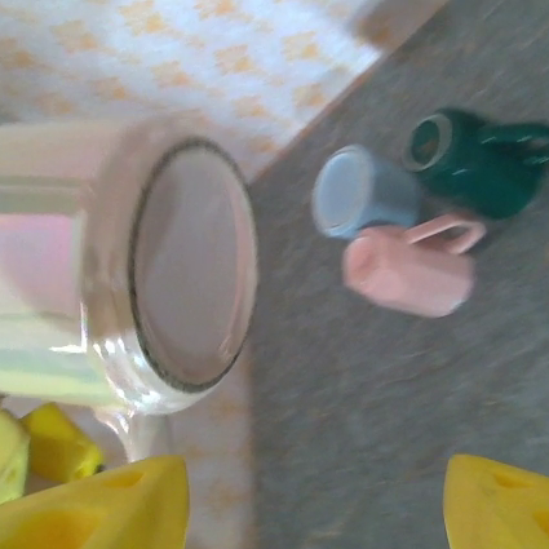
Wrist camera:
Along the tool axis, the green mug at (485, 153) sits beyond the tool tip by 35.4 centimeters.
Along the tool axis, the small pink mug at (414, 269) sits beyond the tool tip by 35.5 centimeters.
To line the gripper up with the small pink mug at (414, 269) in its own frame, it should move 9.0 centimeters right and 11.2 centimeters down.
